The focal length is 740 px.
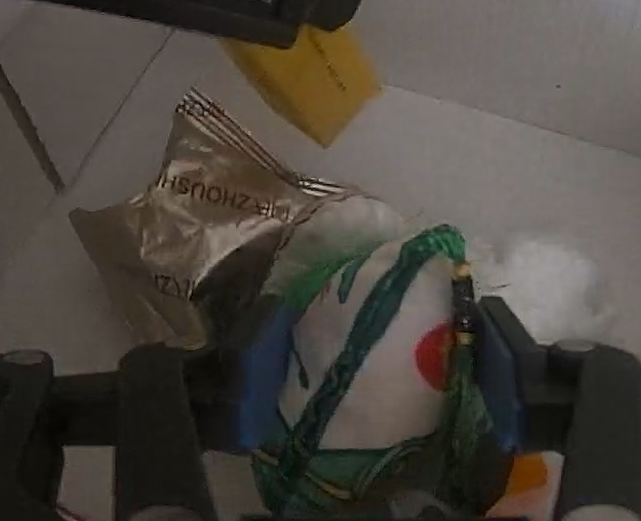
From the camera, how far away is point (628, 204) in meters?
0.27

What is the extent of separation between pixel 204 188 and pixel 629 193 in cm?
16.5

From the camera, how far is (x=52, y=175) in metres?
0.29

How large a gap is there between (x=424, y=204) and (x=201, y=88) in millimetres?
116

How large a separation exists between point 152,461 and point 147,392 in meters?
0.02

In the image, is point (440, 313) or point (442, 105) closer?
point (440, 313)

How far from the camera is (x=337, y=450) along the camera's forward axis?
5.28 inches

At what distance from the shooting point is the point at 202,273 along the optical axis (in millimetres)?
231

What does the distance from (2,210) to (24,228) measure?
18 mm

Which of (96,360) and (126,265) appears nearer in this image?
(126,265)

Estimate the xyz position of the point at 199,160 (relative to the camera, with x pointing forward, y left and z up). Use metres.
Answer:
(0.250, 0.042, 0.034)

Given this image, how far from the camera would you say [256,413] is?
104mm

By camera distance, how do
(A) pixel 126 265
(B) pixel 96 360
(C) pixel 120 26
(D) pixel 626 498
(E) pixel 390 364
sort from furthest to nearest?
1. (C) pixel 120 26
2. (B) pixel 96 360
3. (A) pixel 126 265
4. (E) pixel 390 364
5. (D) pixel 626 498

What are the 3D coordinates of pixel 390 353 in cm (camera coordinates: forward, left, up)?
(13.4, -1.2, -1.7)

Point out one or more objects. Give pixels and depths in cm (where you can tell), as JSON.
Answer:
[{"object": "crumpled foil bag", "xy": [195, 228], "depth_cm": 23.5}, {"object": "white cloth pouch", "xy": [378, 357], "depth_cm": 13.4}, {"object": "open cardboard box", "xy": [560, 18], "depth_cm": 24.0}, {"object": "yellow box", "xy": [319, 83]}]

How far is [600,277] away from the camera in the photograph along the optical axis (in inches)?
9.99

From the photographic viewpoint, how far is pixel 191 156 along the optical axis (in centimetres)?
25.0

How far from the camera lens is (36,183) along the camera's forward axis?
11.02 inches
